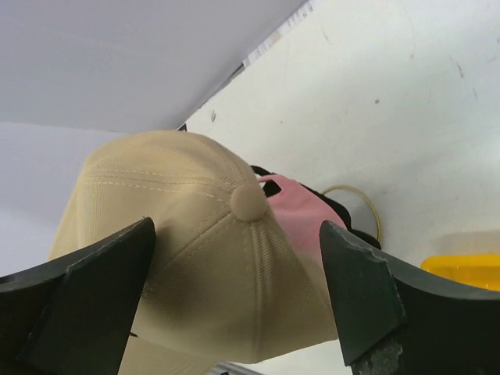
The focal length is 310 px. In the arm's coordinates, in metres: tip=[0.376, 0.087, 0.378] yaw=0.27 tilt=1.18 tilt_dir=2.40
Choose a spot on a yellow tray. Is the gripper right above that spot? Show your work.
Yellow tray: pixel (485, 273)
Where the gripper would land: (237, 226)
Offset right in the image ≈ 0.009 m
Offset up in the image ≈ -0.076 m
Image right, in the arm's axes = (cos(yaw), sin(yaw)) = (cos(0.27), sin(0.27)) = (0.964, 0.267)
Image up, in the arm's axes = (-sin(yaw), cos(yaw)) = (-0.267, 0.964)
Move = offset right · image right + offset up · image up = 0.009 · (0.964, 0.267) + (-0.076) · (-0.267, 0.964) = (0.029, -0.071) m
Target = tip + move = (0.376, 0.087) + (0.029, -0.071) = (0.405, 0.016) m
Length of the move = √(0.029² + (-0.071)²) = 0.077 m
Lined up (within 0.02 m)? 0.077 ≥ 0.02, so no
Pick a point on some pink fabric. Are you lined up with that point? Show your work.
Pink fabric: pixel (301, 212)
Where the gripper would land: (237, 226)
Offset right in the image ≈ -0.117 m (measured parallel to the ground, though from here the point appears right of the landing spot)
Offset up in the image ≈ -0.004 m
Image right, in the arm's axes = (cos(yaw), sin(yaw)) = (cos(0.27), sin(0.27)) = (0.964, 0.267)
Image up, in the arm's axes = (-sin(yaw), cos(yaw)) = (-0.267, 0.964)
Move = offset right · image right + offset up · image up = -0.117 · (0.964, 0.267) + (-0.004) · (-0.267, 0.964) = (-0.112, -0.035) m
Target = tip + move = (0.376, 0.087) + (-0.112, -0.035) = (0.264, 0.052) m
Length of the move = √((-0.112)² + (-0.035)²) = 0.117 m
Lined up (within 0.02 m)? 0.117 ≥ 0.02, so no
